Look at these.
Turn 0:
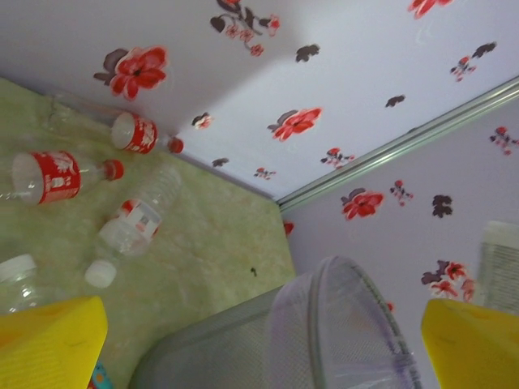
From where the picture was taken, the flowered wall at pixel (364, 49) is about 55 cm away.
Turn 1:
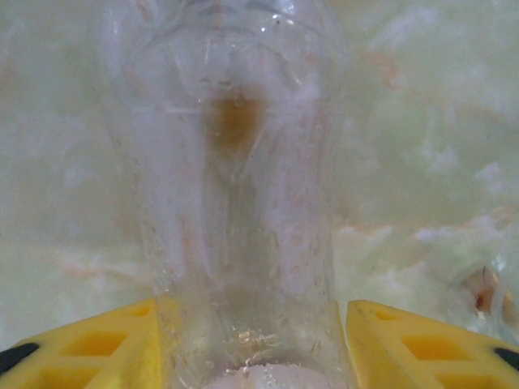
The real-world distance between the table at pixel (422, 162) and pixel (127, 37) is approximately 12 cm.
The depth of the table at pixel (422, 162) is 12 cm.
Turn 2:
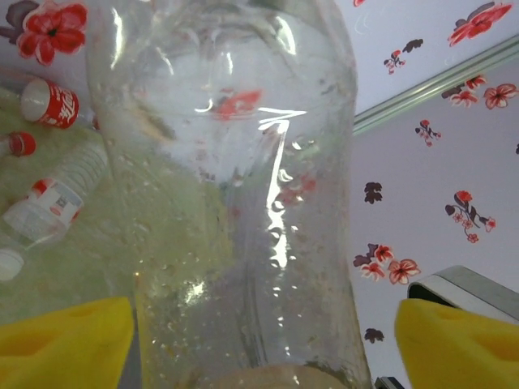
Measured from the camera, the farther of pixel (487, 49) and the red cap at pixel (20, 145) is pixel (487, 49).
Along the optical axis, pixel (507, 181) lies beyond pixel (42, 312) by 30 cm.
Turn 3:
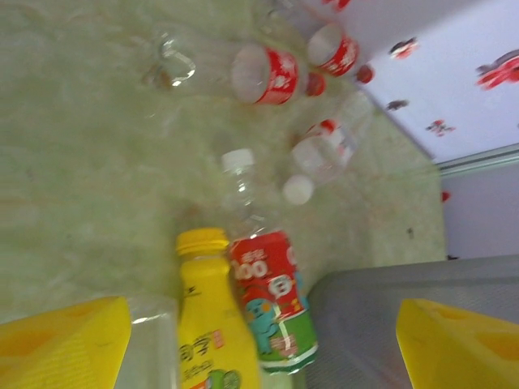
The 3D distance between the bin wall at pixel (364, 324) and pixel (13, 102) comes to 36 cm.
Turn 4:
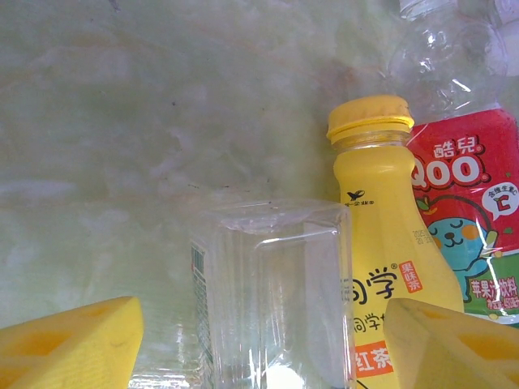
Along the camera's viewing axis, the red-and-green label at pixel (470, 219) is 17 cm out.
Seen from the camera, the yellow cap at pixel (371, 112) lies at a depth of 16 cm.
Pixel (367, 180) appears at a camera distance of 16 cm.
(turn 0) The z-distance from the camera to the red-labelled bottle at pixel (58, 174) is 37 cm.
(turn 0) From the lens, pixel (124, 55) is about 47 cm away.
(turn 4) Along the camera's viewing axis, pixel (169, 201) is 15 cm out.
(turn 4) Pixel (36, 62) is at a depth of 13 cm.
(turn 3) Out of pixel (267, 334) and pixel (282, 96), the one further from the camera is pixel (282, 96).
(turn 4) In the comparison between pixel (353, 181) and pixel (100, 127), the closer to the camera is pixel (100, 127).
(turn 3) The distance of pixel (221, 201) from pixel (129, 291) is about 12 cm.
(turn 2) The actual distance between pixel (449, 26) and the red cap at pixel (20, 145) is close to 76 cm.
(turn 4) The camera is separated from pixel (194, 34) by 15 cm.
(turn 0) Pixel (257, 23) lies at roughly 47 cm from the camera.
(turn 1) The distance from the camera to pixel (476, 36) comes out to 12 cm.
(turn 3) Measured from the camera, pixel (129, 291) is 25 cm away.
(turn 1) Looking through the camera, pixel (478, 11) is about 12 cm away.
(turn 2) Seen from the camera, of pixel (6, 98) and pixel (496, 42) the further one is pixel (496, 42).
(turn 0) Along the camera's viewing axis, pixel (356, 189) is 89 cm out.
